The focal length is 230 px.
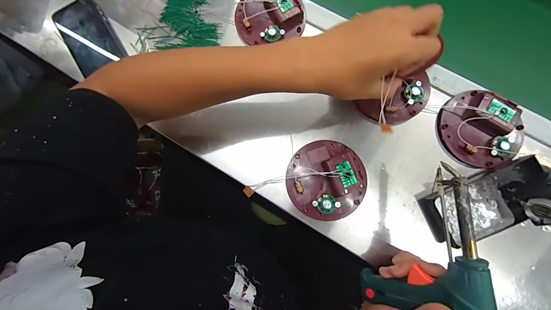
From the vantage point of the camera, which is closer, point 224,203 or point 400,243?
point 400,243

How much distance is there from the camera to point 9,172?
18.6cm

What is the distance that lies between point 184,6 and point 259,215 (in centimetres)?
48.5

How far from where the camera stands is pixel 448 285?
0.244 m

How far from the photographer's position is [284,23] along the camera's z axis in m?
0.393

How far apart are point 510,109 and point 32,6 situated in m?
0.864

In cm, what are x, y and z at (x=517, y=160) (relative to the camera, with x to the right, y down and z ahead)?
(36.4, 0.9, 35.2)

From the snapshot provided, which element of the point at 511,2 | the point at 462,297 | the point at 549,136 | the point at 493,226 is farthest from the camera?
the point at 511,2

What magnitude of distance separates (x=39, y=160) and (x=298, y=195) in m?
0.294

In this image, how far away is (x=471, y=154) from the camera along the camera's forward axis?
0.360 m

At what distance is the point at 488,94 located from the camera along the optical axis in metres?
0.365

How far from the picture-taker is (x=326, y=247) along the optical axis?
57.2 centimetres

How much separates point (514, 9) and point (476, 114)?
25.2cm

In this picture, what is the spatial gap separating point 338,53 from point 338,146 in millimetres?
169

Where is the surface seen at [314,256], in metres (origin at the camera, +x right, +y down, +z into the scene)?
(0.094, 0.248, 0.569)

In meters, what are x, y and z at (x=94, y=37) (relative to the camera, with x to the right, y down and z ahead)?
(-0.319, -0.207, 0.411)

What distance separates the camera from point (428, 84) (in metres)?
0.375

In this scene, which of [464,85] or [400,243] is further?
[400,243]

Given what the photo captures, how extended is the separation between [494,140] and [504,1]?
284mm

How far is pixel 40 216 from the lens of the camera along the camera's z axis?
0.611ft

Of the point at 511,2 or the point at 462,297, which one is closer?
the point at 462,297

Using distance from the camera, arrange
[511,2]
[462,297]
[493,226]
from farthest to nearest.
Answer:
[511,2], [493,226], [462,297]

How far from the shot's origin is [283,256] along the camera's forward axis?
580 mm
